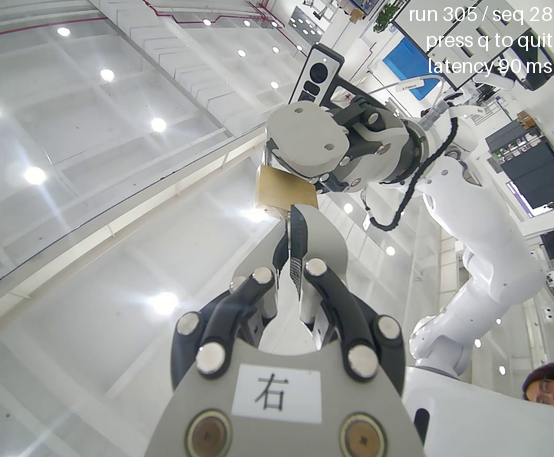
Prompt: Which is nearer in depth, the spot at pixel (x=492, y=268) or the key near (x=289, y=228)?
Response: The key near (x=289, y=228).

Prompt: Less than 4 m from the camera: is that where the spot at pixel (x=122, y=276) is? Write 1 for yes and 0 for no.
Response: 1

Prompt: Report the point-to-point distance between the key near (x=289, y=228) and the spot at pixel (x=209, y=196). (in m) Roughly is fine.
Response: About 3.4 m.

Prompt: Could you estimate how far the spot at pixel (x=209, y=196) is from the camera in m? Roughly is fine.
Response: About 3.3 m.

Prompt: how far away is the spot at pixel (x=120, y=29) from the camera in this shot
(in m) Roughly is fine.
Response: About 3.5 m.

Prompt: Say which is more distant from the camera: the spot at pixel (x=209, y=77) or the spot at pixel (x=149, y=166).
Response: The spot at pixel (x=209, y=77).

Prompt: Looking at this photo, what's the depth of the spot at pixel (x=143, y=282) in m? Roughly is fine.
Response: About 2.4 m.

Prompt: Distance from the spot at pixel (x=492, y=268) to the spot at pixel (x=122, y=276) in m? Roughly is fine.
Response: About 3.1 m.

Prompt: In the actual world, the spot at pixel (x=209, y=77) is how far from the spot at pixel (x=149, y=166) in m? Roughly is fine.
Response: About 2.4 m.

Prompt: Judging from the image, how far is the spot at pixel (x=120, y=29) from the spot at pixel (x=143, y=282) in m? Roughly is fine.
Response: About 4.6 m.

